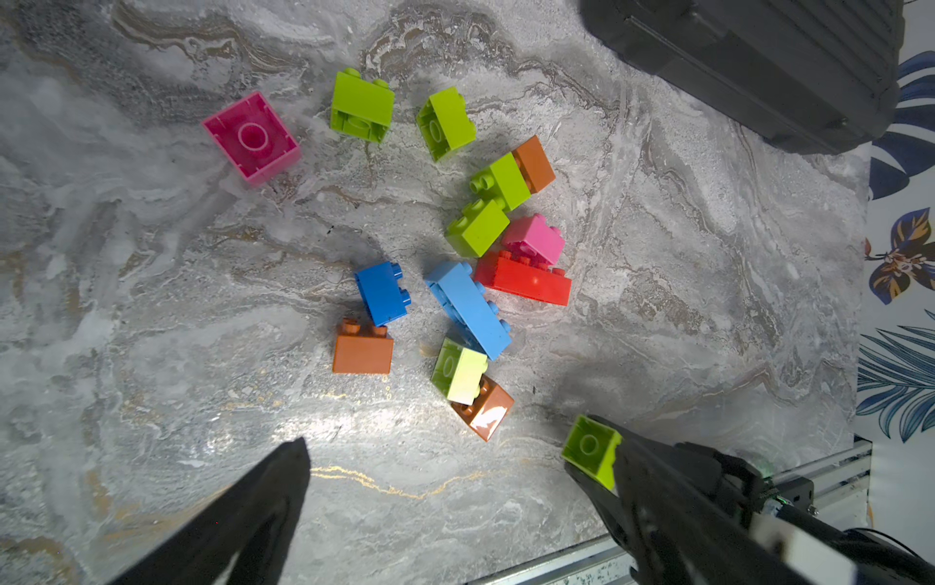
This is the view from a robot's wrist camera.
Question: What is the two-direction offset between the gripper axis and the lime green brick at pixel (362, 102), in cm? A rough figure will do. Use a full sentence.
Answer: The sideways and vertical offset from the gripper's axis to the lime green brick at pixel (362, 102) is 5 centimetres to the left and 9 centimetres up.

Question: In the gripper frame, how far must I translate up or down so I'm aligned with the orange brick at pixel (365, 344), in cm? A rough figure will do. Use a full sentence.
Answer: The up/down move of the end effector in its own frame that lines it up with the orange brick at pixel (365, 344) is 3 centimetres down.

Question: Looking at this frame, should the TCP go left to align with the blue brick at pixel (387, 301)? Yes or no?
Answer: yes

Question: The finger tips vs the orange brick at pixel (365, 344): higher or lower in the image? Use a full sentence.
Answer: The finger tips are lower in the image.

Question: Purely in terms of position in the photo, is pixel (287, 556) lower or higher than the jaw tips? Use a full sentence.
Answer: In the photo, pixel (287, 556) appears lower than the jaw tips.

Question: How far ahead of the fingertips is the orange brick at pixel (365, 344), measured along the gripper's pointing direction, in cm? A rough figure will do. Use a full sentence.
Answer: The remaining forward travel before the fingers are even with the orange brick at pixel (365, 344) is 9 centimetres.

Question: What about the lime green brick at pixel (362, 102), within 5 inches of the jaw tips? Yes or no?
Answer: no

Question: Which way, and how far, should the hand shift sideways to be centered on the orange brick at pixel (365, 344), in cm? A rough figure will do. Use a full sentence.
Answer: Laterally, the orange brick at pixel (365, 344) lies away from the gripper tips by 5 centimetres to the left.

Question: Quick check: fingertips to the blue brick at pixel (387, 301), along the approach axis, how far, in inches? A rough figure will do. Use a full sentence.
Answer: Along the gripper's pointing direction, the blue brick at pixel (387, 301) lies ahead of the fingertips by 4 inches.

